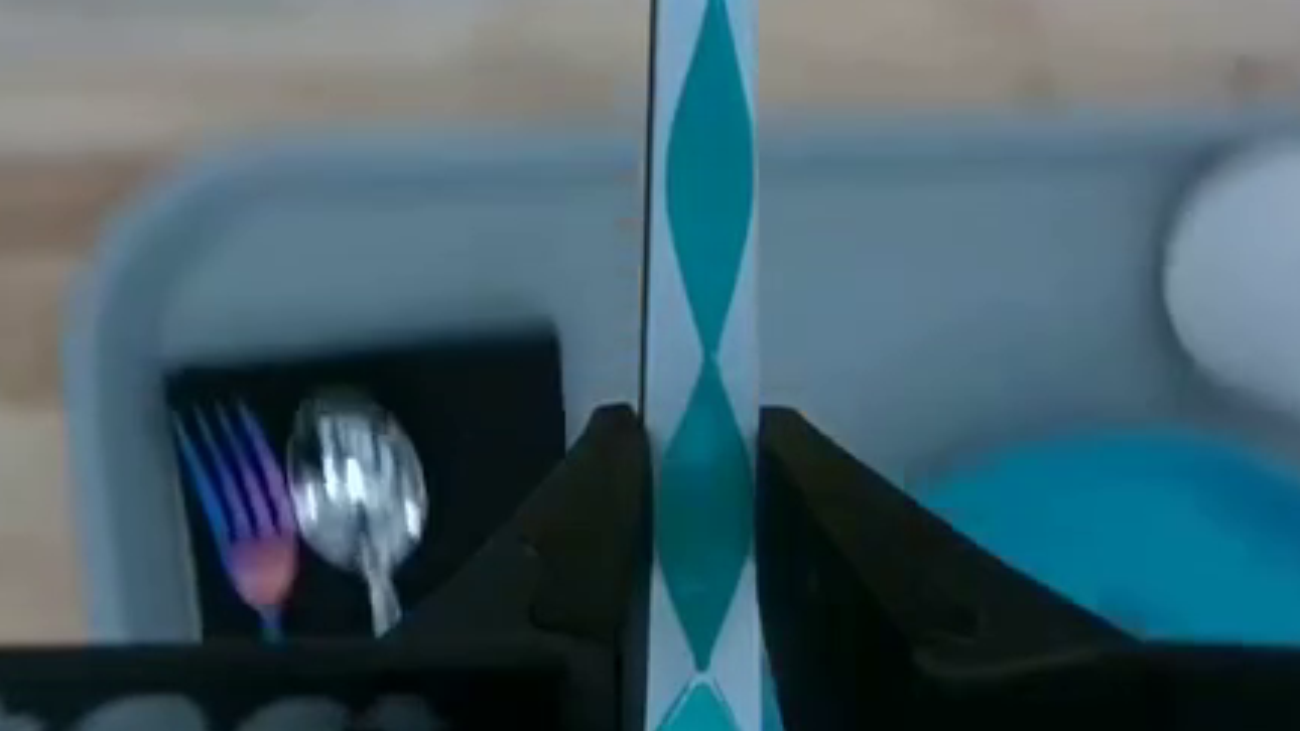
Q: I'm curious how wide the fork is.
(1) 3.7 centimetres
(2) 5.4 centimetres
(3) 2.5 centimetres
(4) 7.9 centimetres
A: 3
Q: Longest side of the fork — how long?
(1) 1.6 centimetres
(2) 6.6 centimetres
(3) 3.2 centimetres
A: 2
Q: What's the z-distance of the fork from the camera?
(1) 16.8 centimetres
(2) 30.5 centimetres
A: 2
